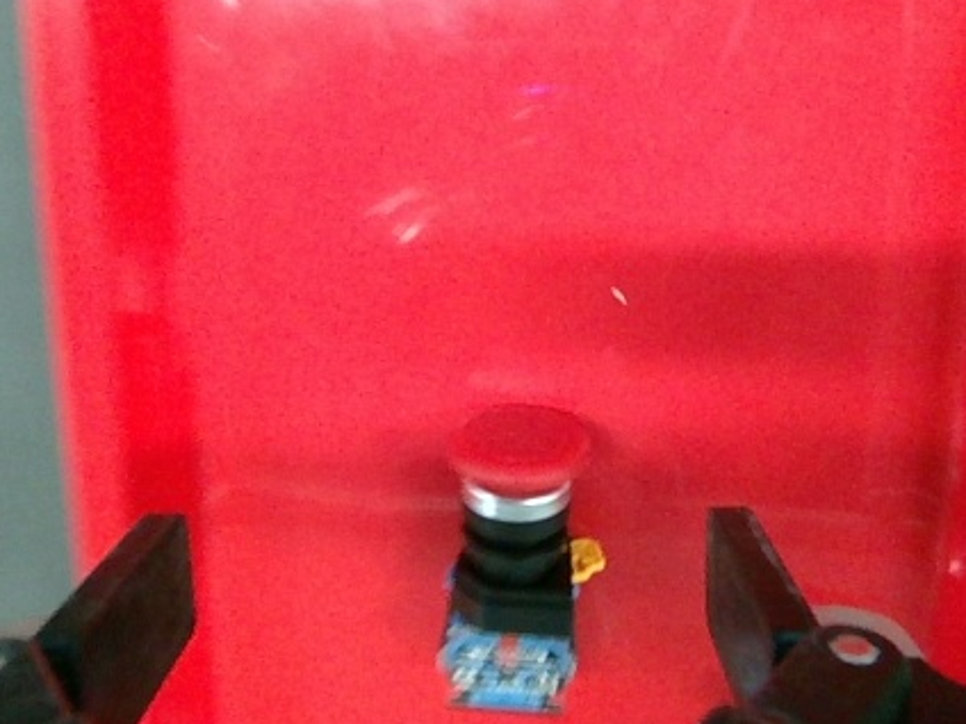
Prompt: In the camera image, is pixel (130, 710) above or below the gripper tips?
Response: Below.

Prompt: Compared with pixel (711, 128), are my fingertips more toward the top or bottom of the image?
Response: Bottom.

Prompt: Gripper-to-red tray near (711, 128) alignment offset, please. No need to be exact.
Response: Right 3 inches, then up 3 inches.

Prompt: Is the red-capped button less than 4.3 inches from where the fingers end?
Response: Yes.

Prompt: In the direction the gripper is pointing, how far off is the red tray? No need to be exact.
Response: Approx. 3 inches.

